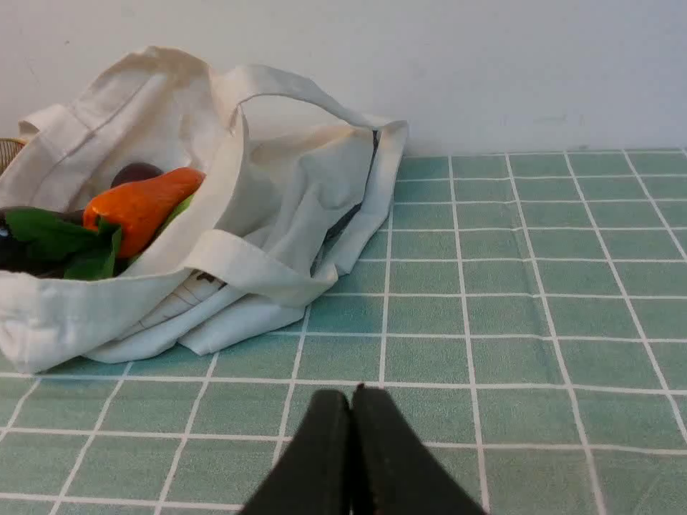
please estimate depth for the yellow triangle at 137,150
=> not found
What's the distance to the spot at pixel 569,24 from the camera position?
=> 50.3 cm
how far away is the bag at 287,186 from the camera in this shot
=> 43.1 cm
